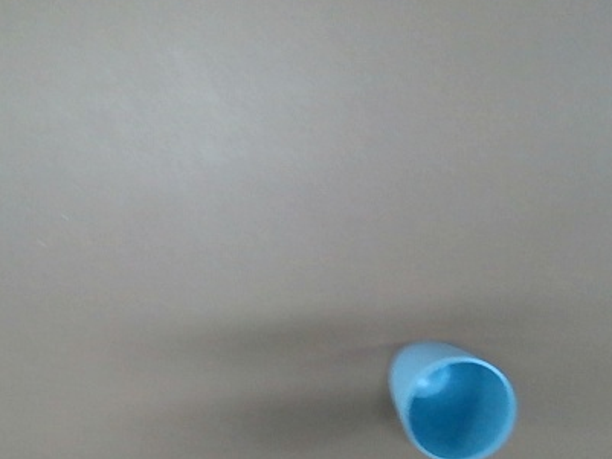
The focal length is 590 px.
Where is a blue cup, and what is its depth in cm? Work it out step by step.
Location: (454, 400)
Edges: (389, 373), (506, 435)
Apparent size = sqrt((506 - 389)^2 + (435 - 373)^2) = 132 px
Actual size: about 10.4 cm
Distance from the camera = focal length * actual size / apparent size = 590 * 10.4 / 132 = 46.5 cm
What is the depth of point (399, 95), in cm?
48.1
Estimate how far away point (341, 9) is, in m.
0.470
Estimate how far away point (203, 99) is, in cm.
48.6
